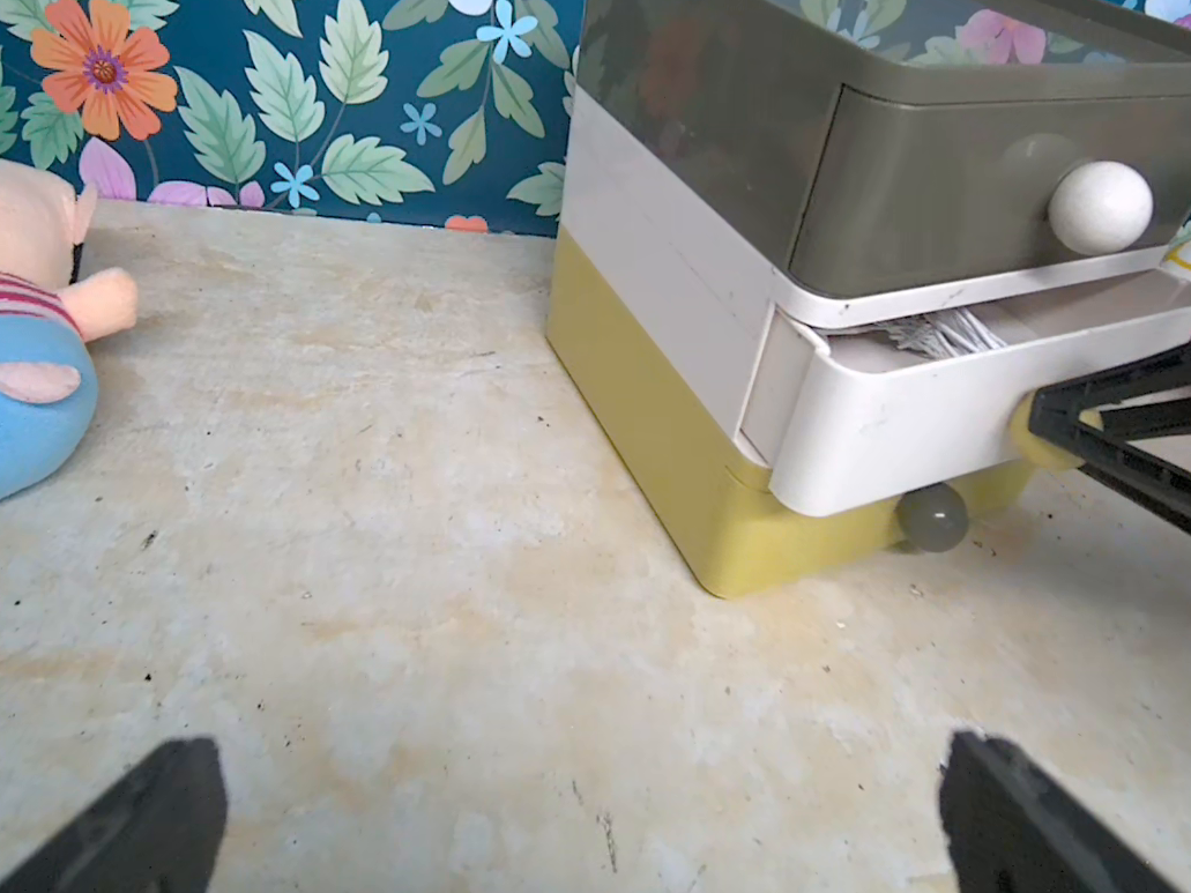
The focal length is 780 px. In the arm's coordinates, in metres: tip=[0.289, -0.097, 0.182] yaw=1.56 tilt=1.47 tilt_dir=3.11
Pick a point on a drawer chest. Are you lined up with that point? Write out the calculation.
Drawer chest: pixel (726, 266)
Where the gripper would land, going straight down: below the picture
Error right in the picture: about 0.054 m
Error up in the picture: about 0.204 m
Picture right, in the arm's axes = (cos(yaw), sin(yaw)) = (cos(1.56), sin(1.56)) = (0.011, 1.000)
Picture up, in the arm's axes = (-sin(yaw), cos(yaw)) = (-1.000, 0.011)
Move = error right * picture right + error up * picture up = 0.054 * (0.011, 1.000) + 0.204 * (-1.000, 0.011) = (-0.203, 0.056) m
Goal = tip + move = (0.289, -0.097) + (-0.203, 0.056) = (0.086, -0.041) m
Distance to move = sqrt((-0.203)^2 + 0.056^2) = 0.211 m
Lined up (within 0.02 m)? 0.211 >= 0.02, so no
